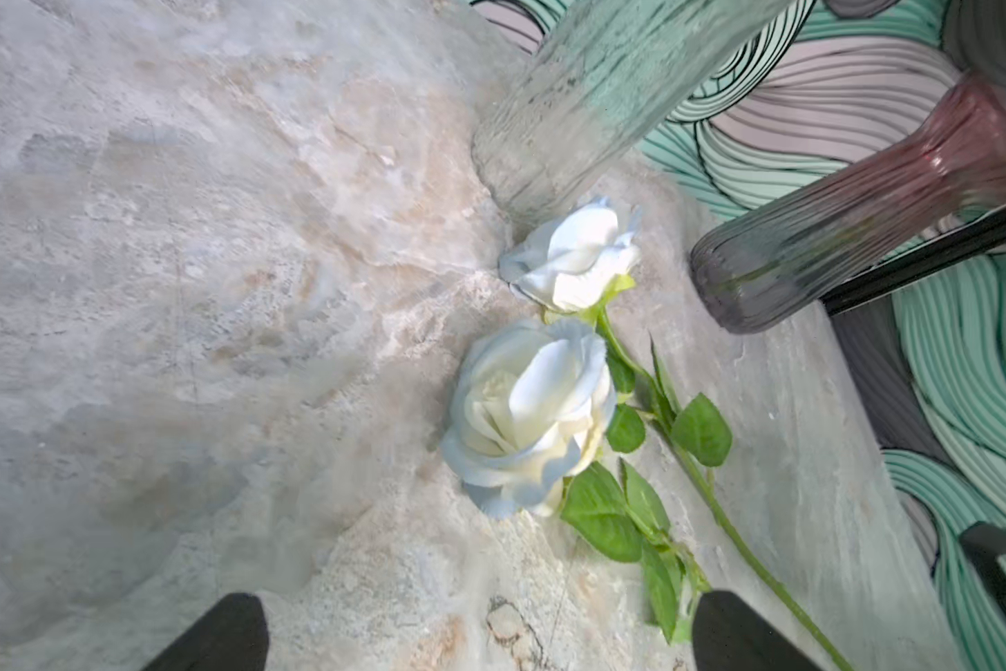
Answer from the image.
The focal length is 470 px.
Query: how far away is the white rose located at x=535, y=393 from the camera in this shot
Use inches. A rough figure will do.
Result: 7in
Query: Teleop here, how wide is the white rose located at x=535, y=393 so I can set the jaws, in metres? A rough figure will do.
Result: 0.06m
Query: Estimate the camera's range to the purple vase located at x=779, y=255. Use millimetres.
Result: 405mm
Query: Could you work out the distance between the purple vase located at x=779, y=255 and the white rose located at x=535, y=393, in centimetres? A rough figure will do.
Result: 34cm
